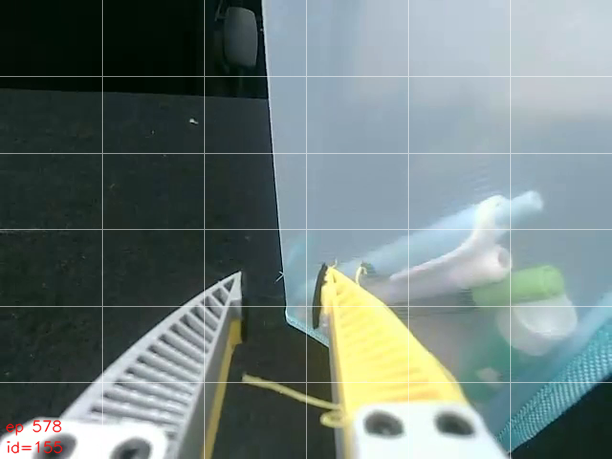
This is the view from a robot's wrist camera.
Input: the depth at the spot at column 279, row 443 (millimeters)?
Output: 225 millimeters.
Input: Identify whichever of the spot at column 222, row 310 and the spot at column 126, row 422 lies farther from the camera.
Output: The spot at column 222, row 310.
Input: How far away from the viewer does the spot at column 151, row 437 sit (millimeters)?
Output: 74 millimeters.
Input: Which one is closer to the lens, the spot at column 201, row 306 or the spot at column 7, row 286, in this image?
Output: The spot at column 201, row 306.
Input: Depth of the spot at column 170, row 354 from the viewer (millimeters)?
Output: 101 millimeters.
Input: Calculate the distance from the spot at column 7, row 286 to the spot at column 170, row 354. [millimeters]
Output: 264 millimeters.
